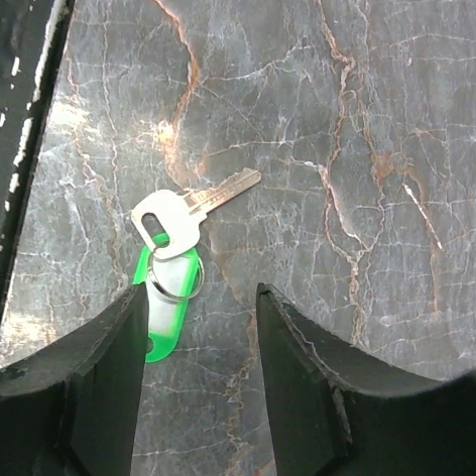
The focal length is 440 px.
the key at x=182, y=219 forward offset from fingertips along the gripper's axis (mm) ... 31
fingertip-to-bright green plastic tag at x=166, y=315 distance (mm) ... 22
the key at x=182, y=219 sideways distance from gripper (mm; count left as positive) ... 8
